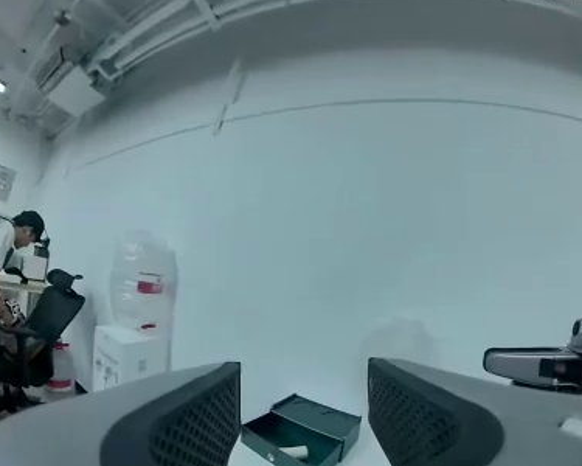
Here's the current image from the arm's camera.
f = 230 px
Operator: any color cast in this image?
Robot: yes, a cool blue-green tint
Operator: quick check: the box at x=301, y=438 or the spot at pixel x=247, y=157 closer to cam? Tell me briefly.
Robot: The nearer one is the box at x=301, y=438.
Operator: the spot at pixel x=163, y=58 further than 3 feet from cam
Robot: Yes
Operator: What depth would a depth sensor at the camera report for the spot at pixel x=190, y=64? Tell me briefly.
Robot: About 6.5 feet from the camera.
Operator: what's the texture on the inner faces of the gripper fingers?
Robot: dark mesh-like grid
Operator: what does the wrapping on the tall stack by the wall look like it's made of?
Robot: clear plastic
Operator: Guess how far the spot at pixel x=177, y=90 is from the lens. Tell me briefly.
Robot: 6.2 feet.
